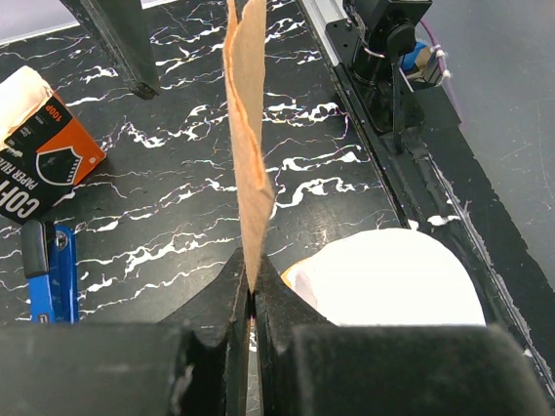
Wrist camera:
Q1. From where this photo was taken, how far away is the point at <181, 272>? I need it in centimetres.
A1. 43.9 cm.

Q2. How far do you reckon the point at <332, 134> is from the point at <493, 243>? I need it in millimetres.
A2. Looks like 233 mm.

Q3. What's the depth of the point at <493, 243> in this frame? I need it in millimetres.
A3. I'd estimate 456 mm.

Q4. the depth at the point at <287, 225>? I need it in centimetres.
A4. Looks like 46.3 cm.

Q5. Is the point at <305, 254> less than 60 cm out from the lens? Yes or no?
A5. Yes

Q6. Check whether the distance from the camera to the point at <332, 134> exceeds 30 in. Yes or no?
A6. No

